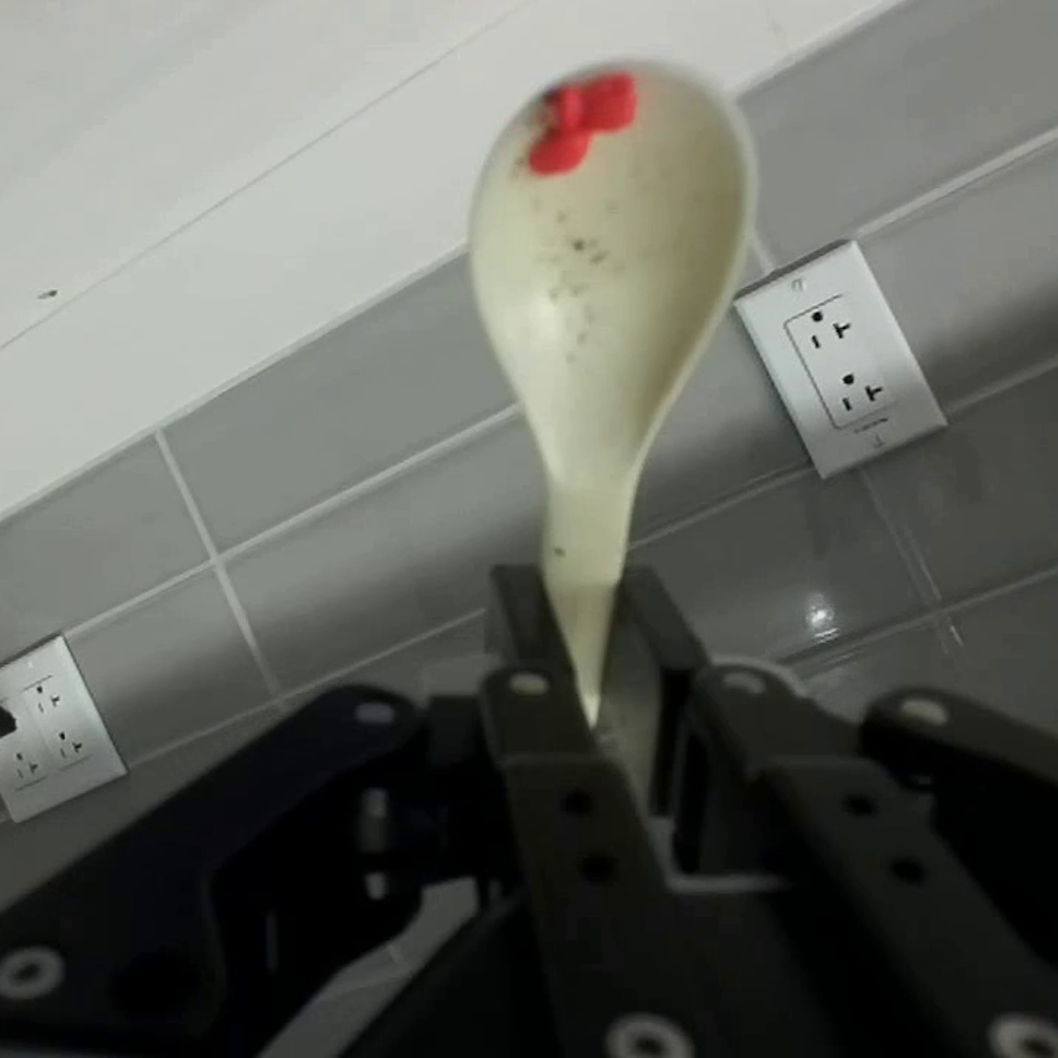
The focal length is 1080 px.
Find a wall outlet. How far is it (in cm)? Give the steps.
Pixel: (813, 310)
Endpoints: (791, 266), (883, 450)
Size in pixels = sqrt((883 - 791)**2 + (450 - 266)**2) = 206 px
Actual size ~ 11.1 cm
Distance from the camera = focal length * actual size / size in pixels = 1080 * 11.1 / 206 = 58.2 cm
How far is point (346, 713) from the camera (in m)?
0.12
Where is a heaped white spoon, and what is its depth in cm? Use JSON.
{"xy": [610, 237], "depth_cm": 14.2}
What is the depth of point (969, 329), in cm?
56.6
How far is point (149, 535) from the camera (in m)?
0.76
